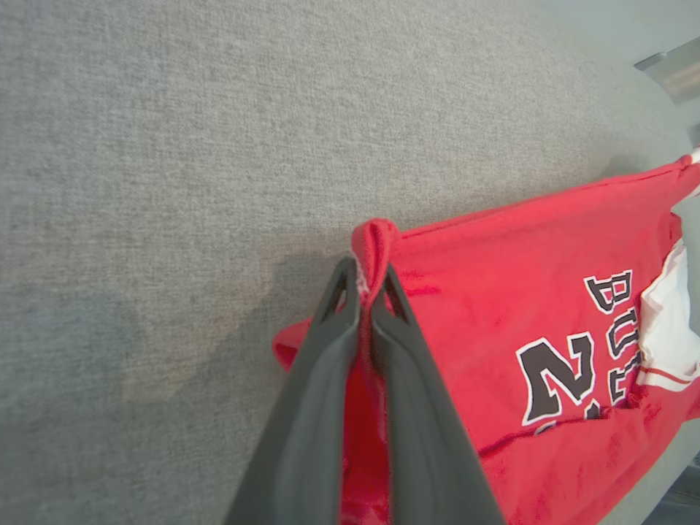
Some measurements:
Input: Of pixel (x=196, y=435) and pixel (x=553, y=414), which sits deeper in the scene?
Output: The more distant is pixel (x=553, y=414).
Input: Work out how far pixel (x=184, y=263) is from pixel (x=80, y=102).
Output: approx 57 millimeters
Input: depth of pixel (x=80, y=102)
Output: Roughly 104 millimeters.
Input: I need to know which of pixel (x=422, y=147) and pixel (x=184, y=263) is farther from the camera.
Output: It's pixel (x=422, y=147).
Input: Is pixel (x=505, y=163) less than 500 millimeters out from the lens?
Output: Yes
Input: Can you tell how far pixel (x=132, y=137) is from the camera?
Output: It's about 110 millimeters away.
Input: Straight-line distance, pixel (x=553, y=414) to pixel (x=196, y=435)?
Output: 187 millimeters
